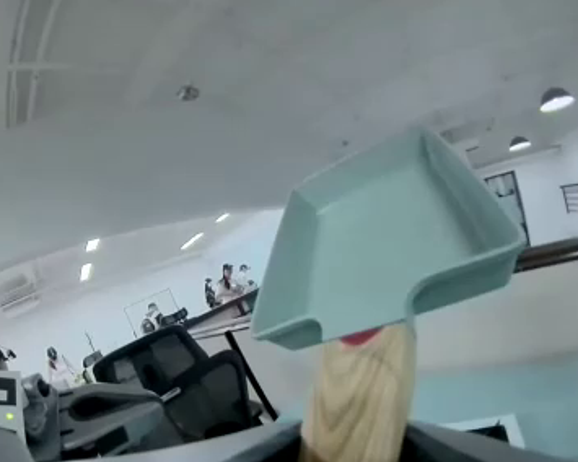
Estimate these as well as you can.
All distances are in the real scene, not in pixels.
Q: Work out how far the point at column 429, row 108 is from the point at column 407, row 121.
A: 500 millimeters
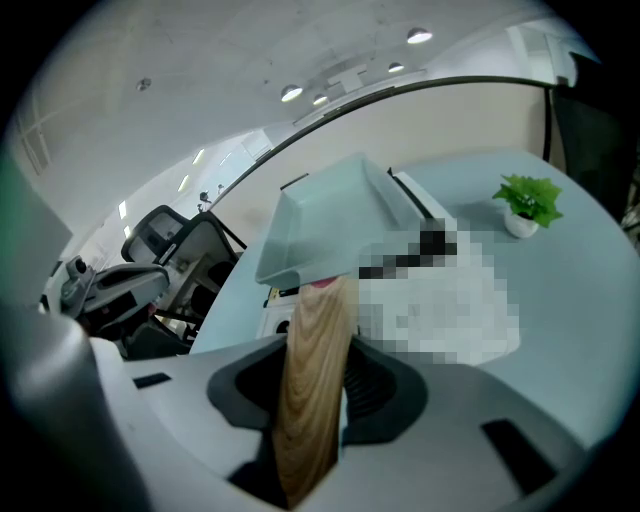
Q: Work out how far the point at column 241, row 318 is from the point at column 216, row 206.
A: 824 millimeters
